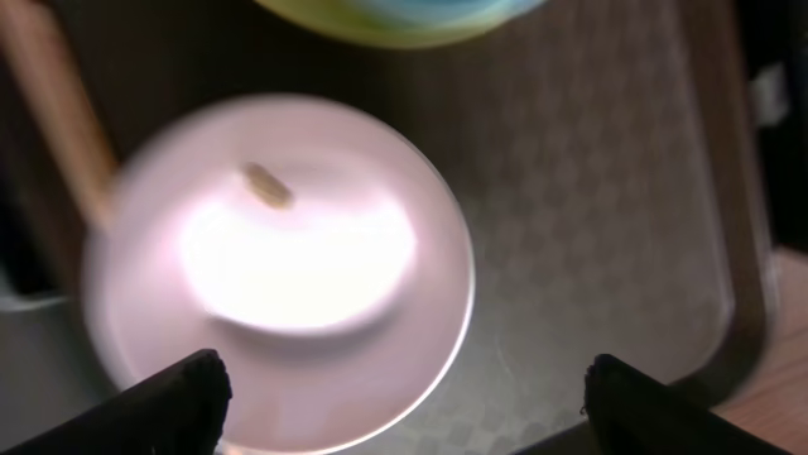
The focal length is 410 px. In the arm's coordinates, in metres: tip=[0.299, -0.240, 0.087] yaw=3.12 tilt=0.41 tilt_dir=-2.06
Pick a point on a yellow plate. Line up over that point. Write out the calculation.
Yellow plate: at (357, 25)
Spot straight below the gripper: (365, 283)
Offset right in the image ≈ -0.004 m
Offset up in the image ≈ 0.109 m
Image right, in the arm's axes = (cos(yaw), sin(yaw)) = (cos(3.12), sin(3.12)) = (-1.000, 0.022)
Image up, in the arm's axes = (-sin(yaw), cos(yaw)) = (-0.022, -1.000)
Move = offset right · image right + offset up · image up = -0.004 · (-1.000, 0.022) + 0.109 · (-0.022, -1.000) = (0.002, -0.109) m
Target = tip + move = (0.299, -0.240) + (0.002, -0.109) = (0.301, -0.349) m
Distance to move = √(0.002² + (-0.109)²) = 0.109 m
Lined up before moving (within 0.02 m)? 0.109 ≥ 0.02, so no
